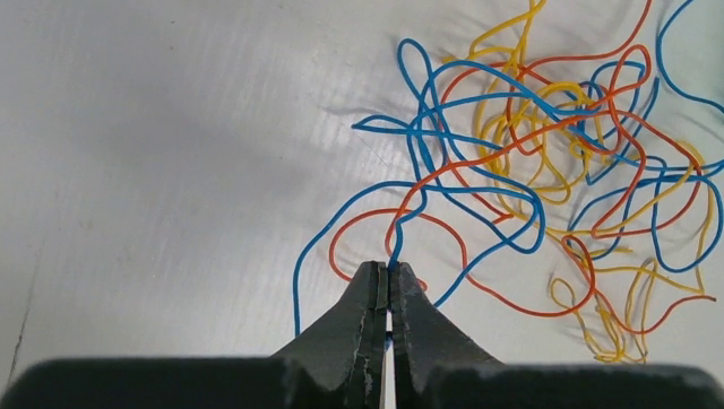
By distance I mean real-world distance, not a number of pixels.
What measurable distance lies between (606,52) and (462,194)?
0.098 metres

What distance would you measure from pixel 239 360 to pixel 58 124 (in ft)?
0.625

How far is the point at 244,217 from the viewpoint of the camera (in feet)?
0.697

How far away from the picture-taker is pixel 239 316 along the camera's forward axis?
22.5cm

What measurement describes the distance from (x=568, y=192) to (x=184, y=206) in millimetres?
182

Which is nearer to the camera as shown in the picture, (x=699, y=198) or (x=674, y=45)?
(x=674, y=45)

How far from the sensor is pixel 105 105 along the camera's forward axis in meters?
0.189

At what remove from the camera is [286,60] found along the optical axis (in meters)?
0.198

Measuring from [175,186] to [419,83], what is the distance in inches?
4.34

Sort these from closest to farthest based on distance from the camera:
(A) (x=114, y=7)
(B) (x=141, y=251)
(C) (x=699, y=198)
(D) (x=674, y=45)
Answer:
(A) (x=114, y=7) < (B) (x=141, y=251) < (D) (x=674, y=45) < (C) (x=699, y=198)

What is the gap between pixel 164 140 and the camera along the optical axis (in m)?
0.197

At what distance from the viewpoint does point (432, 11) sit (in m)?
0.205

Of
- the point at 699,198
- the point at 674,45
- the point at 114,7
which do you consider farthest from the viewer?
the point at 699,198

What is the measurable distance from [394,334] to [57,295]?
0.573 feet

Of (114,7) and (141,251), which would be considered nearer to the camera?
(114,7)

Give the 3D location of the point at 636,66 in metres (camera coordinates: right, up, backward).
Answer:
(0.135, 0.068, -0.232)

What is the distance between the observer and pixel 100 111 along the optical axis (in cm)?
19.0

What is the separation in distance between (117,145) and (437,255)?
146mm

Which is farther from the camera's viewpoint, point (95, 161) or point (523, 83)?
point (523, 83)

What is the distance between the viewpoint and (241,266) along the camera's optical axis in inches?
8.59

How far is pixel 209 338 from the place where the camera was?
22.5 centimetres

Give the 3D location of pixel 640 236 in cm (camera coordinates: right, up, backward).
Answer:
(15.5, -1.8, -26.2)

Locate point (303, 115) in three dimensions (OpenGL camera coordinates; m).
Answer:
(-0.024, 0.037, -0.206)
